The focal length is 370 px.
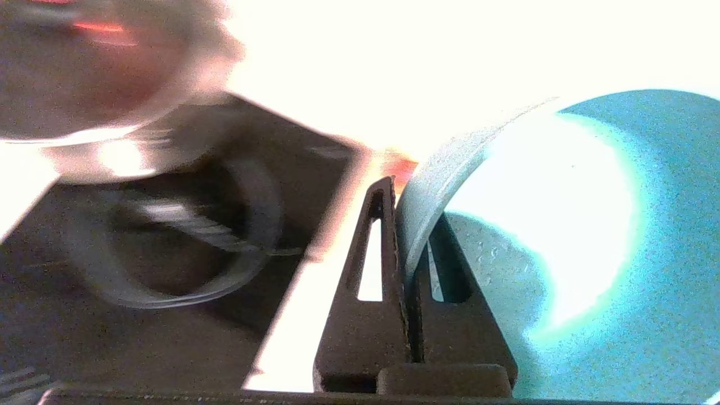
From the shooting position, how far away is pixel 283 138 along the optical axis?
1.448 ft

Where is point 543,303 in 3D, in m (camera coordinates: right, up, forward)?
(0.079, -0.044, 0.163)

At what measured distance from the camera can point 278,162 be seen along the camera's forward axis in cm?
43.3

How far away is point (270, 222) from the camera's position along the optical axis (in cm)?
41.0

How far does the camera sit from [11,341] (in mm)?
330

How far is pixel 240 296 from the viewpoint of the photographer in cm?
38.0

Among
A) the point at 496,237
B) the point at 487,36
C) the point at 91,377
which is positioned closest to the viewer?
the point at 496,237

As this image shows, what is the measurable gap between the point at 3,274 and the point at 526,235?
45.8 centimetres

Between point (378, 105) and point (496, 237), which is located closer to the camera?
point (496, 237)

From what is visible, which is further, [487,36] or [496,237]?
[487,36]

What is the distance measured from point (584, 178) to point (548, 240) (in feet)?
0.10

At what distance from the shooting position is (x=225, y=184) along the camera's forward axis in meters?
0.41

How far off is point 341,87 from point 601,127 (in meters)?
0.36

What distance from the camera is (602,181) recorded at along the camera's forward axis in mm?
149

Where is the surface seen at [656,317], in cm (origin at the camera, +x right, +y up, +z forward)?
(11.6, -4.5, 14.6)

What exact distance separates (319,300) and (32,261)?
282 millimetres

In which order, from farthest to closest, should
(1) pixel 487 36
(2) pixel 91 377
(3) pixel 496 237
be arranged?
(1) pixel 487 36 → (2) pixel 91 377 → (3) pixel 496 237

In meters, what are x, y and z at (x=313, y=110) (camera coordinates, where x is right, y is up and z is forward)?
(-0.063, 0.117, 0.453)

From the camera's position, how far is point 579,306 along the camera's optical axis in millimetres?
161

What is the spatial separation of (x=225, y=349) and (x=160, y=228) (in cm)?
14.4

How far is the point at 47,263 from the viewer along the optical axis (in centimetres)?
35.5

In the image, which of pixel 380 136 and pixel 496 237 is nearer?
pixel 496 237
